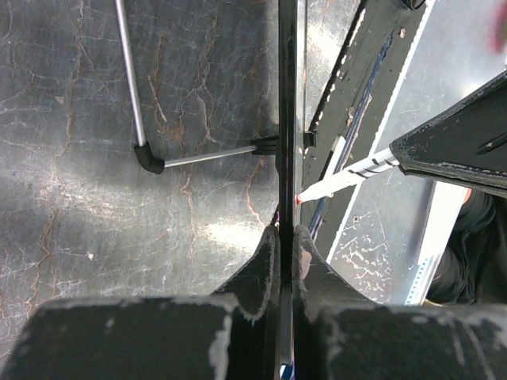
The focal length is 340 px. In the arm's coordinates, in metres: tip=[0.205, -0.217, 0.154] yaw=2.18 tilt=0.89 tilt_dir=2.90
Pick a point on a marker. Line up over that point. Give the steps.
Marker: at (379, 162)
Going straight down, the gripper lands at: (151, 168)
Gap right in the picture ≈ 0.055 m
Gap up in the picture ≈ 0.024 m
Picture right, in the arm's axes = (cos(yaw), sin(yaw)) = (cos(2.18), sin(2.18)) = (-0.572, 0.820)
Picture up, in the arm's axes = (-sin(yaw), cos(yaw)) = (-0.820, -0.572)
Move = gap right × picture right + gap up × picture up = 0.055 × (-0.572, 0.820) + 0.024 × (-0.820, -0.572) = (-0.051, 0.031) m
Target = tip + move = (0.205, -0.217) + (-0.051, 0.031) = (0.154, -0.186) m
Distance to move = √((-0.051)² + 0.031²) = 0.060 m
Lined up already (within 0.02 m)? 0.060 ≥ 0.02, so no
